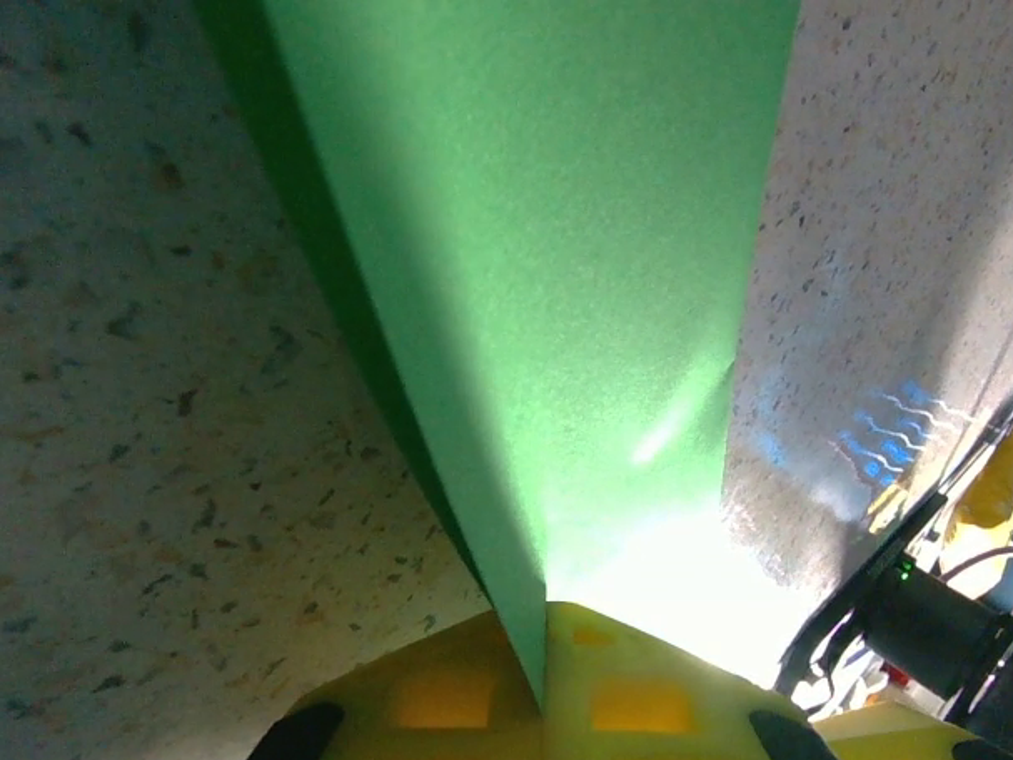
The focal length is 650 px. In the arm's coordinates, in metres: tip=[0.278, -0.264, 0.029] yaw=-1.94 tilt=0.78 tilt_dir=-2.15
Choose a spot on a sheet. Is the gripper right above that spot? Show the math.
Sheet: at (551, 301)
Going straight down, the gripper lands at: (483, 584)
Gap right in the image: about 0.018 m
Gap up in the image: about 0.040 m
Image right, in the arm's axes = (cos(yaw), sin(yaw)) = (cos(-1.94), sin(-1.94)) = (-0.361, -0.933)
Image up, in the arm's axes = (-sin(yaw), cos(yaw)) = (0.933, -0.361)
Move = gap right * image right + gap up * image up = 0.018 * (-0.361, -0.933) + 0.040 * (0.933, -0.361) = (0.031, -0.031) m
New position = tip + move = (0.278, -0.264) + (0.031, -0.031) = (0.309, -0.295) m
Length of the move = sqrt(0.031^2 + (-0.031)^2) = 0.044 m
Lined up (within 0.02 m)? 0.044 >= 0.02, so no
